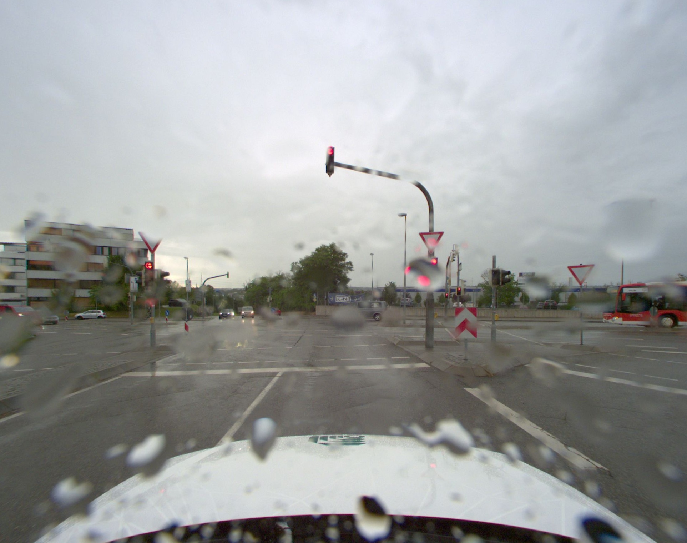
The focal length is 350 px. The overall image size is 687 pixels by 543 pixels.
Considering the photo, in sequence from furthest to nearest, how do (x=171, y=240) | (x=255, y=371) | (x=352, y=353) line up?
(x=171, y=240) → (x=352, y=353) → (x=255, y=371)

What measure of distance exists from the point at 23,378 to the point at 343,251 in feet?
165

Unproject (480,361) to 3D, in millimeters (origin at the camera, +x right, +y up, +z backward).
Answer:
(3149, -2057, -7983)

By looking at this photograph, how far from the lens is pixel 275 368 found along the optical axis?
8014 millimetres

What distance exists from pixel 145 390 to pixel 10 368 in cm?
597

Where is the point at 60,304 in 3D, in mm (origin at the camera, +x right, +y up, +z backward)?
(-47031, -5353, -55317)

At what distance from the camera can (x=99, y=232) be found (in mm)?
64128

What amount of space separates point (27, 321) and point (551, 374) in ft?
128

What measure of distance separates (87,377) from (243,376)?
308cm

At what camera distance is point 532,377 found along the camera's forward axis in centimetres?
723

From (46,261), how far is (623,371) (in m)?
78.4

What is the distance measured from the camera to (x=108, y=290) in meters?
56.8

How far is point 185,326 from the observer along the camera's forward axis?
14271mm

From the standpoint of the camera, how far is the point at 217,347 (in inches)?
493

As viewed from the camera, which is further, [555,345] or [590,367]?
[555,345]

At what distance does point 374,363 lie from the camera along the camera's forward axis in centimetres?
862

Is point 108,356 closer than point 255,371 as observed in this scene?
No

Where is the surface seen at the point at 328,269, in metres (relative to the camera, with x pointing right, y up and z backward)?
(-2.46, 0.28, -53.08)

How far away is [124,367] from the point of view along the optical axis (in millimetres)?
8009

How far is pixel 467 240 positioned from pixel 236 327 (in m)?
19.9

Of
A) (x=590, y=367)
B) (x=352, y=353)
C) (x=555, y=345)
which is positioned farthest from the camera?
(x=555, y=345)

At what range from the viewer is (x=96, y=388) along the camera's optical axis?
651cm
